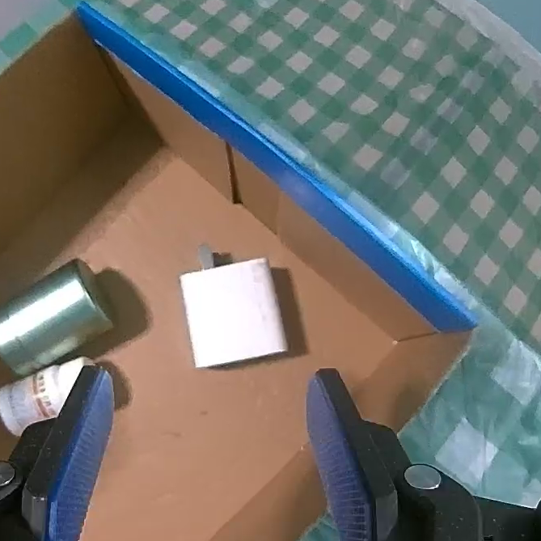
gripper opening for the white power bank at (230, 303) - 4.7 cm
